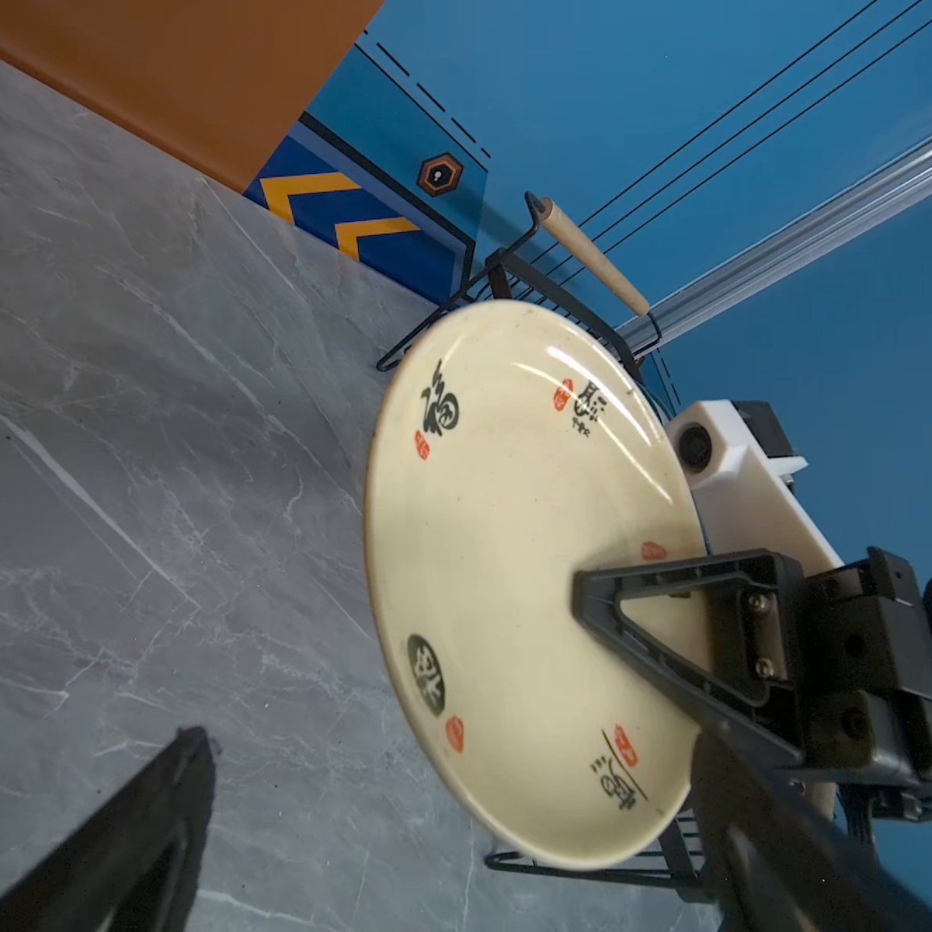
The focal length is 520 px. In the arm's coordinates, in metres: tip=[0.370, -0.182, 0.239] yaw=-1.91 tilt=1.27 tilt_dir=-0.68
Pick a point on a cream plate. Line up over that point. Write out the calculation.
Cream plate: pixel (523, 477)
Spot straight below the gripper: (38, 835)
Error right in the image: about 0.043 m
Error up in the image: about 0.083 m
Image right, in the arm's axes = (cos(yaw), sin(yaw)) = (cos(-1.91), sin(-1.91)) = (-0.333, -0.943)
Image up, in the arm's axes = (-sin(yaw), cos(yaw)) = (0.943, -0.333)
Move = error right * image right + error up * image up = 0.043 * (-0.333, -0.943) + 0.083 * (0.943, -0.333) = (0.064, -0.068) m
Target = tip + move = (0.370, -0.182) + (0.064, -0.068) = (0.434, -0.250) m
Distance to move = sqrt(0.064^2 + (-0.068)^2) = 0.093 m
Lined up already (within 0.02 m)? 0.093 >= 0.02, so no
